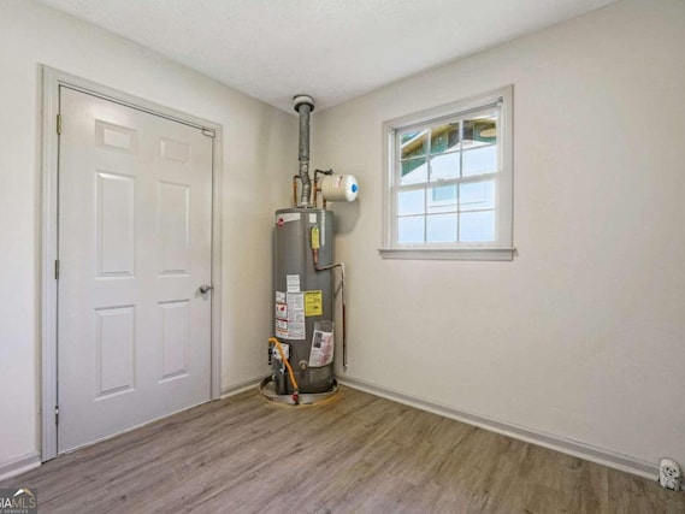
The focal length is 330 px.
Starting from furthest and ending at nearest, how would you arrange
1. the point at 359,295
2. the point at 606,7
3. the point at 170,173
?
the point at 359,295
the point at 170,173
the point at 606,7

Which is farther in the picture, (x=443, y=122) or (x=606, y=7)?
(x=443, y=122)

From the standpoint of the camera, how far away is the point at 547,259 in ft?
6.68

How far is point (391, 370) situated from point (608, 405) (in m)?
1.43

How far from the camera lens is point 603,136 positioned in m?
1.86

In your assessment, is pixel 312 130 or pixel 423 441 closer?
pixel 423 441

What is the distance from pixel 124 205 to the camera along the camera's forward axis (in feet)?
7.17

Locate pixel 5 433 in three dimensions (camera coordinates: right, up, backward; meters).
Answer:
(-1.78, -0.94, -1.75)

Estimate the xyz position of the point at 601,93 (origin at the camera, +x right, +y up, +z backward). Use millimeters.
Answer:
(1485, 938, -1866)

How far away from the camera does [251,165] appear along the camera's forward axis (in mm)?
2958

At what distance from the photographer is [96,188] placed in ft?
6.79

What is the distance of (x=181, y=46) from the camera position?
2.25m

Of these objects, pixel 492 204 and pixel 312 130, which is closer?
pixel 492 204

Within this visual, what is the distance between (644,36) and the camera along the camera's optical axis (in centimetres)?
175

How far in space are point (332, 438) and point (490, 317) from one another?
1.33m

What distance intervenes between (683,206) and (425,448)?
1.93 meters

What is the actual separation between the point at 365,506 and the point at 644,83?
261 centimetres

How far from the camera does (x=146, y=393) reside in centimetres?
231

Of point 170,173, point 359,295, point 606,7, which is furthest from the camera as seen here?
point 359,295

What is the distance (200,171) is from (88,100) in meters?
0.77

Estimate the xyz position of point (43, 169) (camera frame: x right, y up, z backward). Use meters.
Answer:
(-1.68, 0.49, -1.86)

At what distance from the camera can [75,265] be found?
1.99 m

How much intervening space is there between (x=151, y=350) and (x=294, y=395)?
3.60ft
